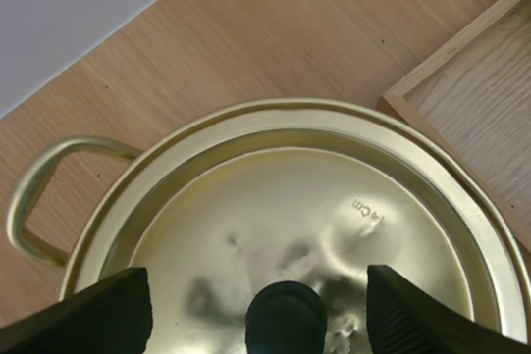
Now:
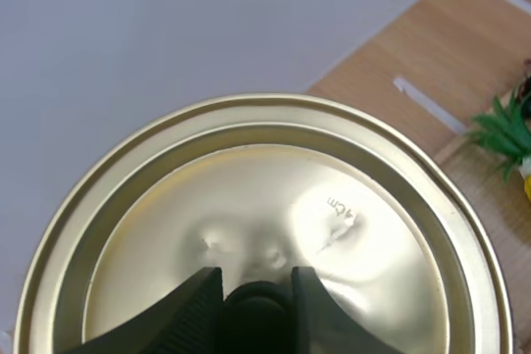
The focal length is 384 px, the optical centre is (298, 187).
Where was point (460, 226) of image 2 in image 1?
moved
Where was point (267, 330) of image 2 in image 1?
moved
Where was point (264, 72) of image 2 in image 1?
out of view
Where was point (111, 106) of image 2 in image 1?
out of view
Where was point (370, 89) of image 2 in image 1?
out of view
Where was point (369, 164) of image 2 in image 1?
moved
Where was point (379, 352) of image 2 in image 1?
on the gripper
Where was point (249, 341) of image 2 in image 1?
moved
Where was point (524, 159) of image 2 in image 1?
out of view
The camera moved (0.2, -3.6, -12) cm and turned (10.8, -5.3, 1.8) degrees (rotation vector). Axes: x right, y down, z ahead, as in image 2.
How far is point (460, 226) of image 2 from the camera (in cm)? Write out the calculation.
In image 1: it moved, so can't triangulate
Estimated depth ~ 13.3 cm
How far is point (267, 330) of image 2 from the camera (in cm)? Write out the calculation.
In image 1: it moved, so can't triangulate
Estimated depth ~ 11.1 cm
